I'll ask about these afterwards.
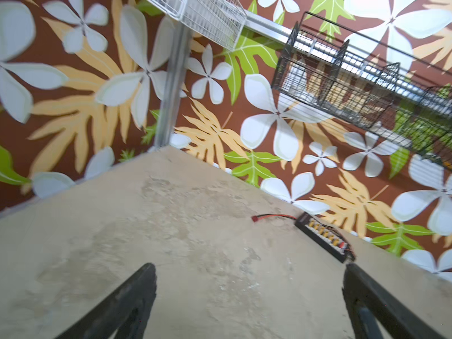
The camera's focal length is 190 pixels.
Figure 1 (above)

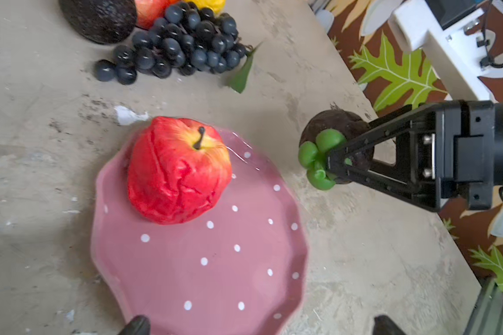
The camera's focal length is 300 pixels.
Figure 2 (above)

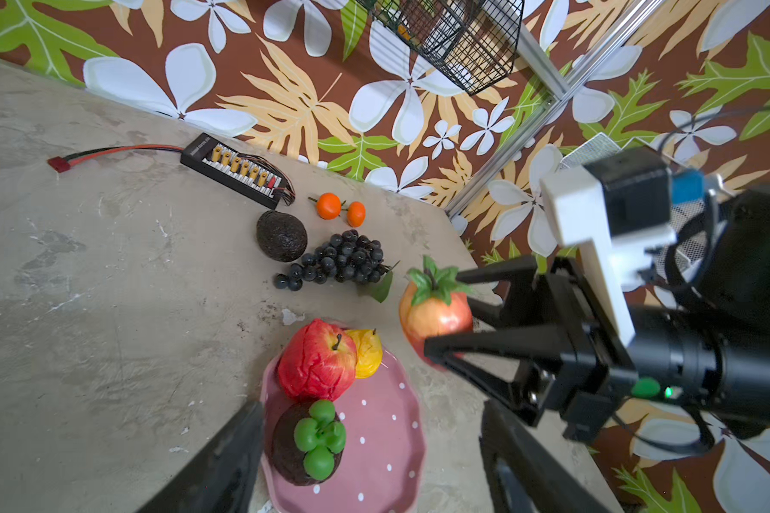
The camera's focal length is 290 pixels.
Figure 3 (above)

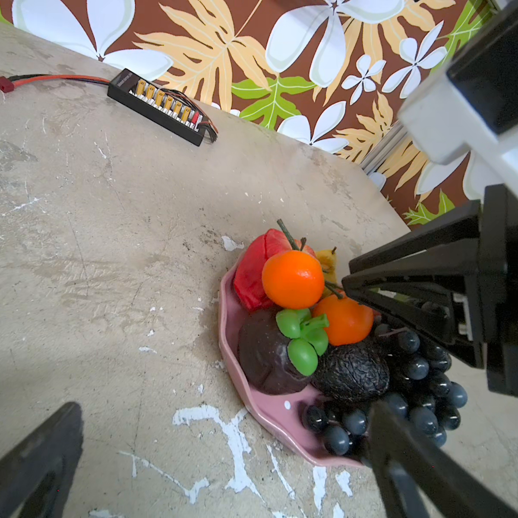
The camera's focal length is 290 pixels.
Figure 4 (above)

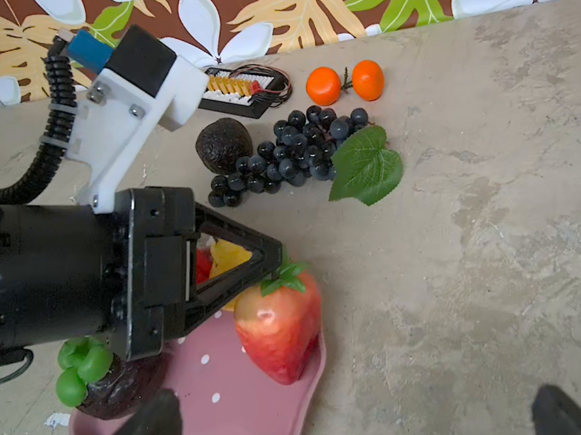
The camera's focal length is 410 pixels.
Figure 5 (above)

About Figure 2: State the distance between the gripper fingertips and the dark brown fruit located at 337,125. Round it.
~18 centimeters.

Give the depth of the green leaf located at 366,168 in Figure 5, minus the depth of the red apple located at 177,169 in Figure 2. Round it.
20 centimeters.

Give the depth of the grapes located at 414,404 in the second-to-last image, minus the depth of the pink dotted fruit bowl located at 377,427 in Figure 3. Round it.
-10 centimeters.

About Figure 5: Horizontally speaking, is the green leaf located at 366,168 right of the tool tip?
Yep.

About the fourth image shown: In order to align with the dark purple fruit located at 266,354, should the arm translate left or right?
Right.

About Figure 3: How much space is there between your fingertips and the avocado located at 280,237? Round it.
~29 centimeters.

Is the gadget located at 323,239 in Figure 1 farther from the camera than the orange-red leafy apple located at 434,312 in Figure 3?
Yep.

